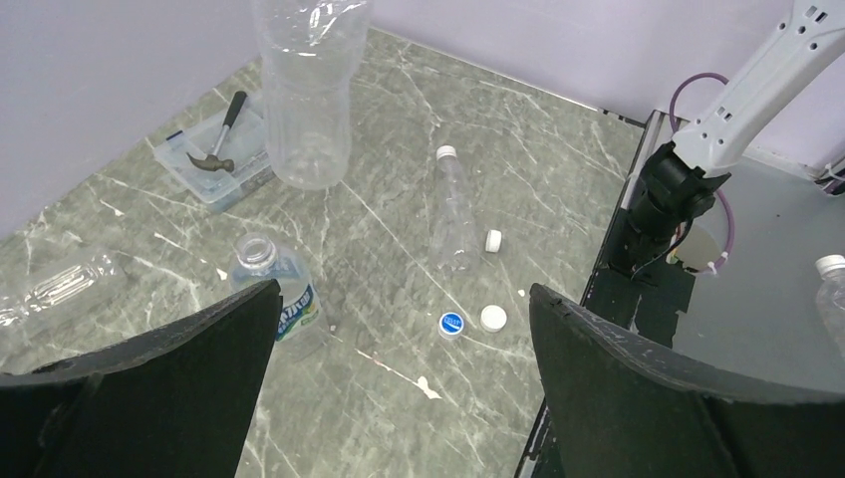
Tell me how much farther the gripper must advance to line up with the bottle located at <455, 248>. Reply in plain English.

Close to 28.8 centimeters.

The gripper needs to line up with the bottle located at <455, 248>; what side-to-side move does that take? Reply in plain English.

Looks like 5.1 centimeters right.

